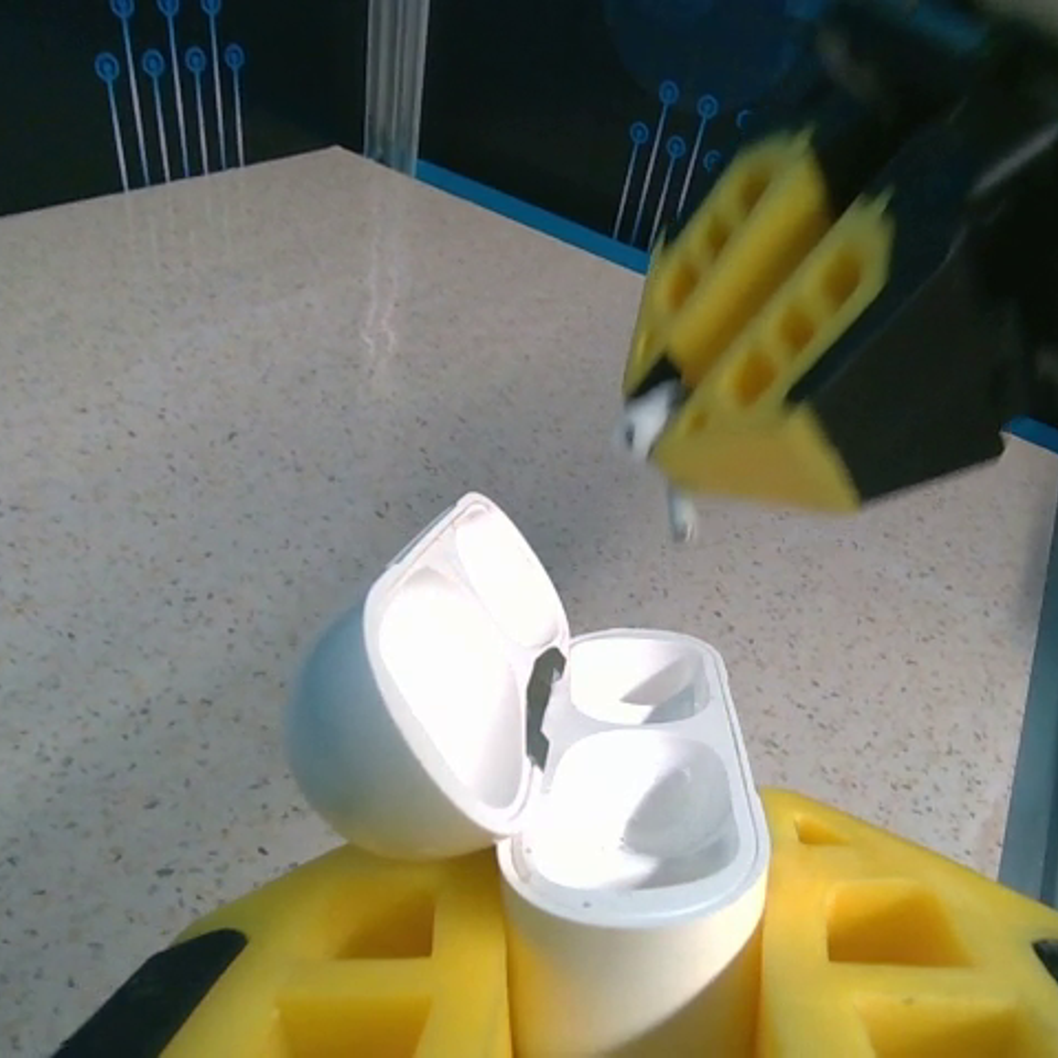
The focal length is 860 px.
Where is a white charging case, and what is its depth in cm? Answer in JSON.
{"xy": [435, 739], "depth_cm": 5.7}
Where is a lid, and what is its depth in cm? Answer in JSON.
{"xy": [463, 611], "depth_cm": 7.7}
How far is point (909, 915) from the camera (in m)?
0.07
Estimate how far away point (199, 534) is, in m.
0.39
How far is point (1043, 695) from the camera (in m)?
0.44
